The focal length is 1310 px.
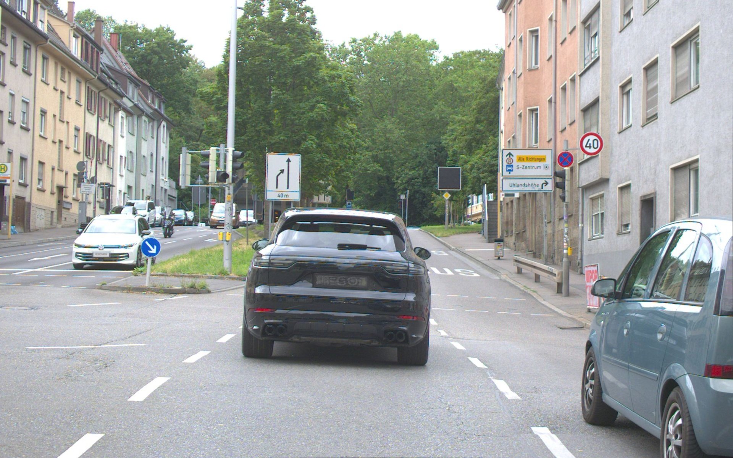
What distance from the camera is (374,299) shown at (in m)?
12.7

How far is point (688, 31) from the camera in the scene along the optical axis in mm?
28613

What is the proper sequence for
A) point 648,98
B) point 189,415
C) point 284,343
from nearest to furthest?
point 189,415 → point 284,343 → point 648,98

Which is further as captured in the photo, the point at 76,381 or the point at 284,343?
the point at 284,343

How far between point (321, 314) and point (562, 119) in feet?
121

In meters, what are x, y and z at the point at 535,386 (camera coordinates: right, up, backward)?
(1.66, -1.55, -12.64)

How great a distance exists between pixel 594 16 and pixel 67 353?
2915cm

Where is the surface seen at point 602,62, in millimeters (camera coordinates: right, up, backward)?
(7053, 4771, -38743)

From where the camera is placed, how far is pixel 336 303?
492 inches

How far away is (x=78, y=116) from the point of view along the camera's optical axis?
260ft

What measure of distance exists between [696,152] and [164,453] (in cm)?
2149

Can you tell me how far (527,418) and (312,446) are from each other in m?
2.33

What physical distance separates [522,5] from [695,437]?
184 ft

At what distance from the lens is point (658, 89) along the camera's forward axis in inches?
1255

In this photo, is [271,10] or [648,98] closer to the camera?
[648,98]

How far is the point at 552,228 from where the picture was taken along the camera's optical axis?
49.7 meters

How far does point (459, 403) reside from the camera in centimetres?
1105

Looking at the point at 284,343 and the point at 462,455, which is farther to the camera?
the point at 284,343

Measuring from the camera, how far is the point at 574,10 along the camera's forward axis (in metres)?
45.4

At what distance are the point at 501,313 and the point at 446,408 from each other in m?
16.9

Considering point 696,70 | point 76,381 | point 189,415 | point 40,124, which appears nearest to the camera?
point 189,415

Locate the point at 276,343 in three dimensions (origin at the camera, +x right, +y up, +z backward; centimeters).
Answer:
(-87, -118, -1303)

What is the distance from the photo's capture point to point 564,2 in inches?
1885
